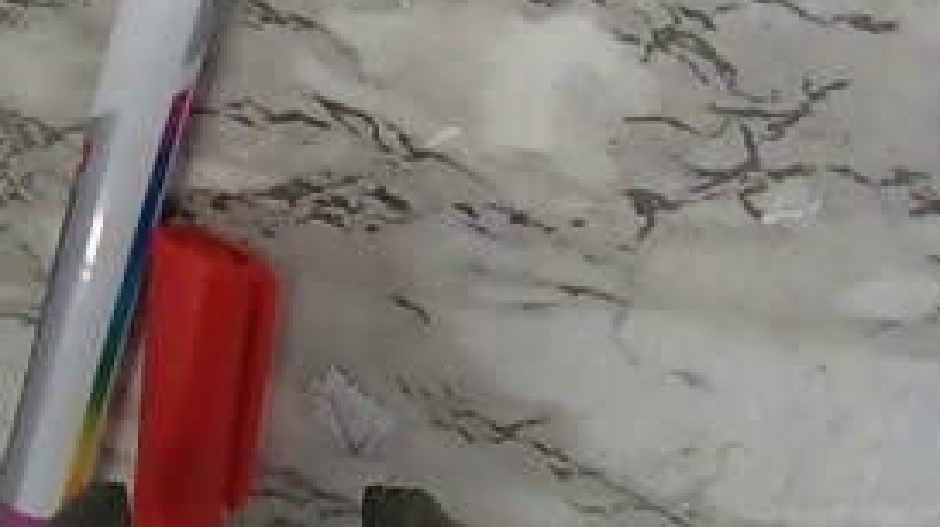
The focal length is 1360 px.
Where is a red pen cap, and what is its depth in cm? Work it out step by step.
Pixel: (215, 294)
Opposite edges: (144, 395), (264, 403)
Size in pixels = sqrt((264 - 144)^2 + (403 - 395)^2) = 120 px
Actual size: about 1.4 cm
Depth = focal length * actual size / size in pixels = 1360 * 1.4 / 120 = 15.9 cm
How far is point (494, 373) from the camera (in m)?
0.16
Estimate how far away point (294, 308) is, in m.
0.16
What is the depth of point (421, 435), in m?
0.17
